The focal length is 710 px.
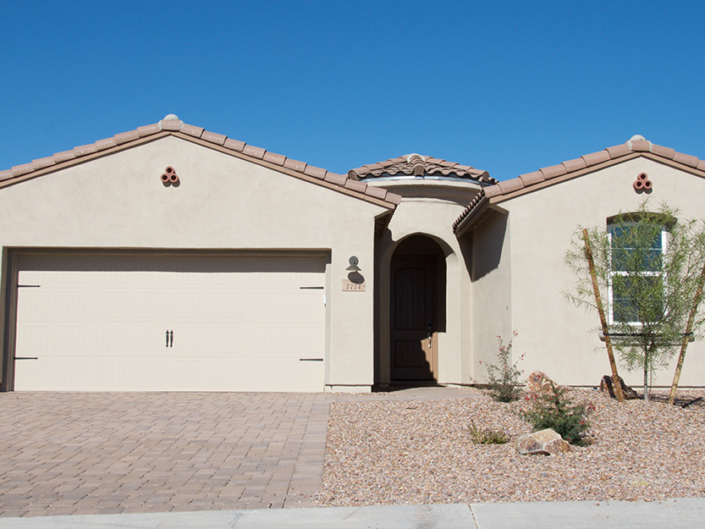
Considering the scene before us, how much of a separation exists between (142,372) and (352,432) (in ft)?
16.7

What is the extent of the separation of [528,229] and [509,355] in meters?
1.99

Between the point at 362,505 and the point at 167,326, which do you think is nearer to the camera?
the point at 362,505

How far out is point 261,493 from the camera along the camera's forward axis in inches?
216

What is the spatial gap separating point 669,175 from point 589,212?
1.48 meters

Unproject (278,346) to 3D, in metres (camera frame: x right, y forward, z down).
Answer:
(-1.21, 11.56, 1.34)

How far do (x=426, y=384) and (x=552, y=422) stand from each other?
7470 millimetres

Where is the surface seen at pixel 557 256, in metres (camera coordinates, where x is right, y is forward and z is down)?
(3.21, 11.05, -0.13)

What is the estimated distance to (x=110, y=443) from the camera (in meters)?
7.27

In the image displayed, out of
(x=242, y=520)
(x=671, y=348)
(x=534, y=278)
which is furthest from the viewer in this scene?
(x=534, y=278)

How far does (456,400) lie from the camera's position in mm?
9732

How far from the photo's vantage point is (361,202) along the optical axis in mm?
11437

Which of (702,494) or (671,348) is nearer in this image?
(702,494)

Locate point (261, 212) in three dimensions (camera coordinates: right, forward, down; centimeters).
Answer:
(-147, 1139, -83)

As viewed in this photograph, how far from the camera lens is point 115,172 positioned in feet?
37.6

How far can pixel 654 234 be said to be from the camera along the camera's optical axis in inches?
342

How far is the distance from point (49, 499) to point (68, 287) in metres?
6.84

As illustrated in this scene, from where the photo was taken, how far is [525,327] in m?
10.9

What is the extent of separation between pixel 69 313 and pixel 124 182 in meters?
2.32

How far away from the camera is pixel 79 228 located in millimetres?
11402

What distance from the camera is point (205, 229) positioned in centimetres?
1139

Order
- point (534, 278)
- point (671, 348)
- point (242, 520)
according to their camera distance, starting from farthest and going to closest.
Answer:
point (534, 278) > point (671, 348) > point (242, 520)

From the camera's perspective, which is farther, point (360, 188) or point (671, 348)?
point (360, 188)
